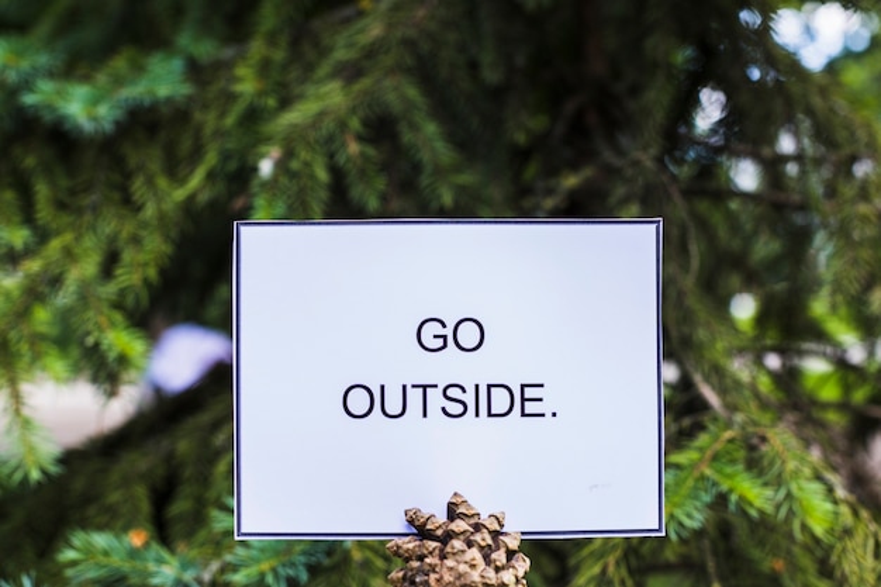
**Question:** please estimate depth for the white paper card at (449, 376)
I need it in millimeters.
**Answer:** The depth is 462 millimeters.

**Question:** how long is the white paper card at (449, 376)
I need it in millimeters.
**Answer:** I'd say 152 millimeters.

